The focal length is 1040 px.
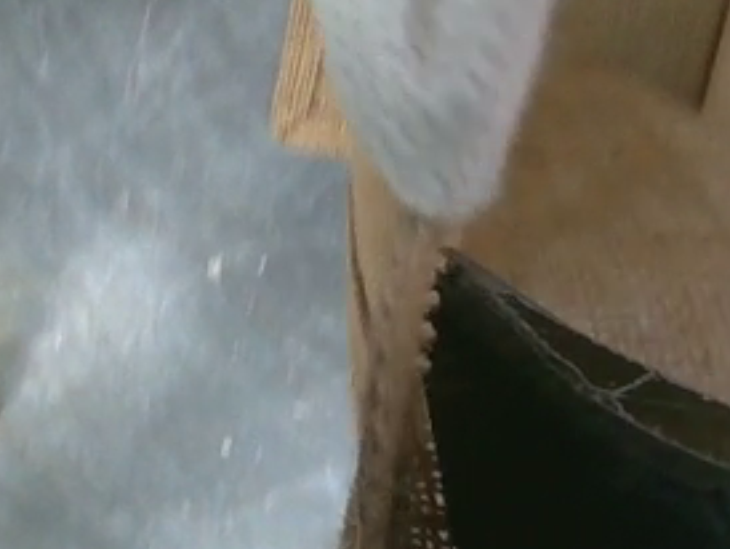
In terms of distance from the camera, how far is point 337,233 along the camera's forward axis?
32.4 centimetres

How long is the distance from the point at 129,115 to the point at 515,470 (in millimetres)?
225

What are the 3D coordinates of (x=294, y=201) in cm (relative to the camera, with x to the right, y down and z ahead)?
(-2.2, -2.3, 32.0)

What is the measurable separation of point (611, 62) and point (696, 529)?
0.250 m

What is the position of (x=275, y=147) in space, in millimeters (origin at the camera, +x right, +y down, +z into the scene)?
(-27, -39, 315)

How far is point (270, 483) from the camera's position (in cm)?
34.7

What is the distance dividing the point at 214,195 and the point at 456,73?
0.715 ft

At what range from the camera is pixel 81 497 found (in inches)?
13.46

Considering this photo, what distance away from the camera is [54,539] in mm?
346

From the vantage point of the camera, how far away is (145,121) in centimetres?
30.8

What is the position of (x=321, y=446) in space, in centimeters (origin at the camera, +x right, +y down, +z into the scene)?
(-1.5, 5.5, 34.5)

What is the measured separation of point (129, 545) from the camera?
349mm

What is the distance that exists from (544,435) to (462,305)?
0.029 metres

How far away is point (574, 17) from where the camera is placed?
302 millimetres

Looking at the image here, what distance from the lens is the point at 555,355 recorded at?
0.357 ft

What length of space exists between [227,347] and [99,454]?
2.21 inches

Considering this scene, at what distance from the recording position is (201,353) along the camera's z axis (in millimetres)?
331
